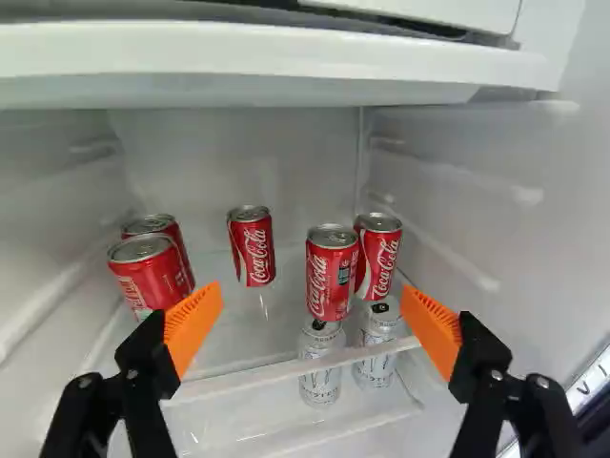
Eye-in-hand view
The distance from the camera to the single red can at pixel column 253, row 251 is 294 millimeters.
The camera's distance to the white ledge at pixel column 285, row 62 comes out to 95 millimeters.
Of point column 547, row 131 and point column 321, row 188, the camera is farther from point column 321, row 188.
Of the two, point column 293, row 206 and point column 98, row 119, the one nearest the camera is point column 98, row 119.
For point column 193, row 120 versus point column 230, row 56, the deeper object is point column 193, row 120.
